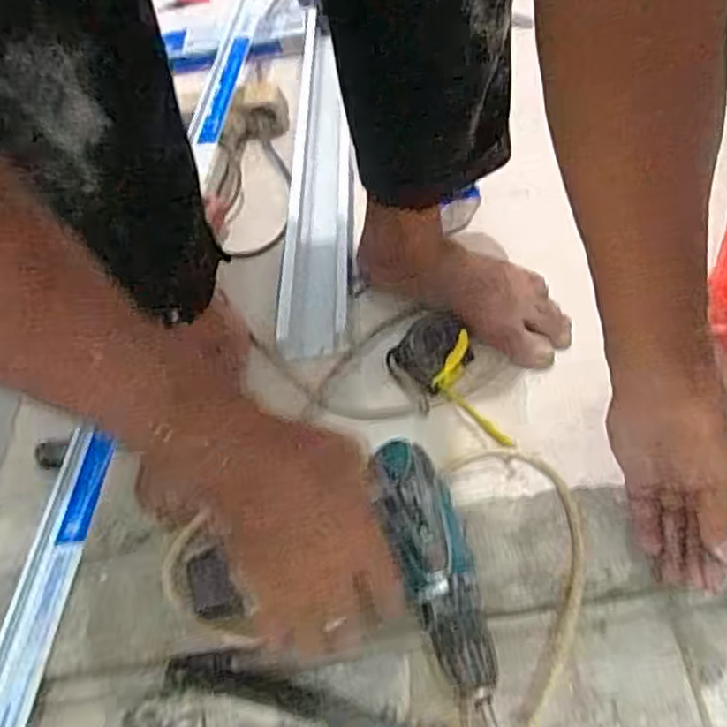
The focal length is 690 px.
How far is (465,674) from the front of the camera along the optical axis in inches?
18.14

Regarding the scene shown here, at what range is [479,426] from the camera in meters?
0.659

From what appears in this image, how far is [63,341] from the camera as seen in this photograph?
0.372 meters

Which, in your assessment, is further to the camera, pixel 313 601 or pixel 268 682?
pixel 268 682

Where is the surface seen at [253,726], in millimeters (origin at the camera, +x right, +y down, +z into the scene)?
(-69, 245, 518)

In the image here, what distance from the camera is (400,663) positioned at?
1.778 ft

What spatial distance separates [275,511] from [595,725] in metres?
0.280

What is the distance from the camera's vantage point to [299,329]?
0.786m

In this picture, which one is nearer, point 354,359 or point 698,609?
point 698,609

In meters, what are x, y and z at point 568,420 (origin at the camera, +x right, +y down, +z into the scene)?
(0.237, 0.062, 0.769)

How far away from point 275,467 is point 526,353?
351mm

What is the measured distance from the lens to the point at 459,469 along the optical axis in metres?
0.661

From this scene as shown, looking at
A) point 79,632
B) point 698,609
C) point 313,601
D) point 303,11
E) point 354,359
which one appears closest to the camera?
point 313,601

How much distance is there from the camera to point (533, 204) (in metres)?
0.827

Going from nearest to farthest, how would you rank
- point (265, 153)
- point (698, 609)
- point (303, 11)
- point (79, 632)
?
1. point (698, 609)
2. point (79, 632)
3. point (265, 153)
4. point (303, 11)

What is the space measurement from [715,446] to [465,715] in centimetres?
26.4

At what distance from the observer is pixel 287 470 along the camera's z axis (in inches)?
16.72

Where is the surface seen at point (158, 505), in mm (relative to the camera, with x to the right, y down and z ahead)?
(-177, 124, 675)

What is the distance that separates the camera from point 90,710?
56.3cm

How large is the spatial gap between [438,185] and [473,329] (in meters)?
0.153

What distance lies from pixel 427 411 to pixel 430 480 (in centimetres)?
16.0

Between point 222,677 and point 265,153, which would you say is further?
point 265,153

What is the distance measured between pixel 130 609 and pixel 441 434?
0.292 m
